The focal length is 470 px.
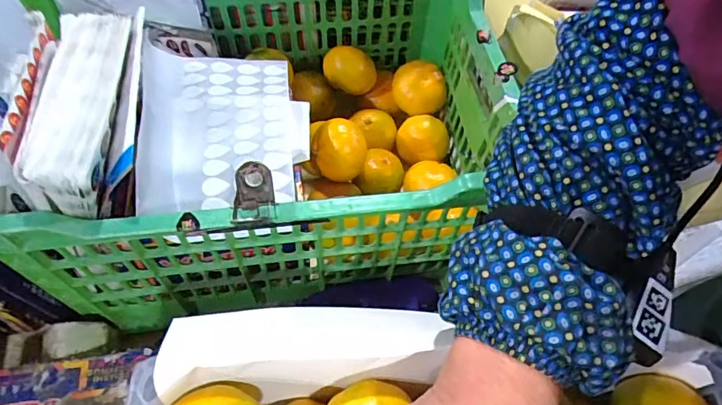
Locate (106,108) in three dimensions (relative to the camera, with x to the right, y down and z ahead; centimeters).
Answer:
(-19.2, -7.1, 35.4)

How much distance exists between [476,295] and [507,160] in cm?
8.9

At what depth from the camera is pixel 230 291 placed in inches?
19.78

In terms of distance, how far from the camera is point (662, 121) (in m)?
0.265

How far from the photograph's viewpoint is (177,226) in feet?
1.145

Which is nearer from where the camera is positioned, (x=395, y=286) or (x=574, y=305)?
(x=574, y=305)

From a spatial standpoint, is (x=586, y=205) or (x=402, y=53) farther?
(x=402, y=53)

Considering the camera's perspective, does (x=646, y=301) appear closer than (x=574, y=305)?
No

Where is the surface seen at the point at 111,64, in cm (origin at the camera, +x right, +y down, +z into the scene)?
(-20.0, -11.1, 37.6)

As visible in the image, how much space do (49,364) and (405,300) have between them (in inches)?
14.21

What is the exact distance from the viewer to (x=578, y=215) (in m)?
0.260

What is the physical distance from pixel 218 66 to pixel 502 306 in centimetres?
42.6

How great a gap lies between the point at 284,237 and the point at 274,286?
11.6cm

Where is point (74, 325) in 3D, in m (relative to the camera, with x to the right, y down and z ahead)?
(-0.291, 0.125, 0.476)

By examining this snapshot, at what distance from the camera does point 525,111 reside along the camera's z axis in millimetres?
297

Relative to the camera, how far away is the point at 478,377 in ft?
0.807

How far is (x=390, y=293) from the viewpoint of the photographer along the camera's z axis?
53.1cm

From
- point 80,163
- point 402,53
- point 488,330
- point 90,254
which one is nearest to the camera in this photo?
point 488,330

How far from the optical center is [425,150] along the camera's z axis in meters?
0.564

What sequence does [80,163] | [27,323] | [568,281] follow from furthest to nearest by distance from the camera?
[27,323]
[80,163]
[568,281]

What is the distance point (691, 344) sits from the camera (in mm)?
340

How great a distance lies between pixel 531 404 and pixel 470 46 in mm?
383

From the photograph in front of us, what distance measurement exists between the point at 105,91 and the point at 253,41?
265 millimetres
